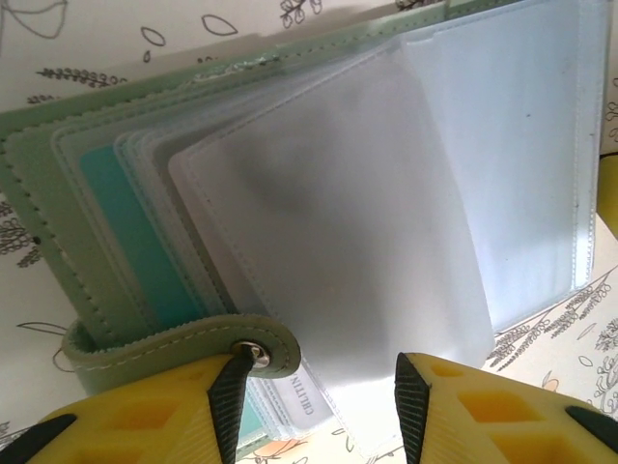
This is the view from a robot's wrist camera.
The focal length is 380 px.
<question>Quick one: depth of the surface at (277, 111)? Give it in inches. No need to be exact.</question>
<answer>3</answer>
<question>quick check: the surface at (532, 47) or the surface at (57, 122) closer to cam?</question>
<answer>surface at (57, 122)</answer>
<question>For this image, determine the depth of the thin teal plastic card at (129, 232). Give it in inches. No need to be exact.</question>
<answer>3</answer>
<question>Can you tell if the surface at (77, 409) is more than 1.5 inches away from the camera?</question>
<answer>yes</answer>
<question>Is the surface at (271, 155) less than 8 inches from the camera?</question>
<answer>yes</answer>
